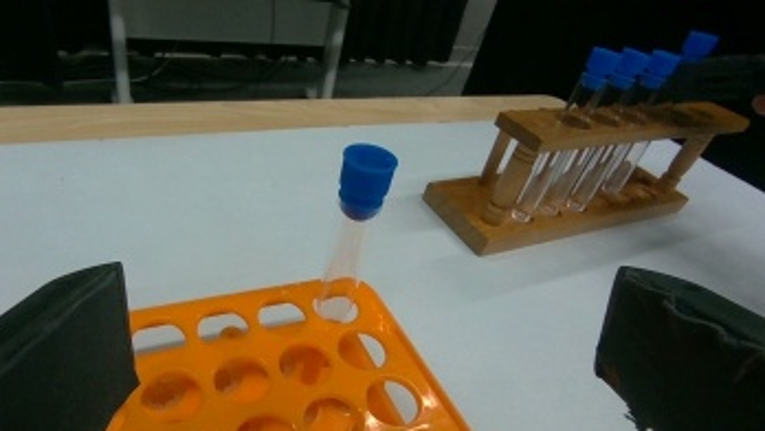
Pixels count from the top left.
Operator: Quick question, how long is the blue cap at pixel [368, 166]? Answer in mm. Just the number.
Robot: 23
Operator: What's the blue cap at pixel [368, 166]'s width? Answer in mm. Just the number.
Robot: 15
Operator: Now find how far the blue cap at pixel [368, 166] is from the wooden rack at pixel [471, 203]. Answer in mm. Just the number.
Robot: 214
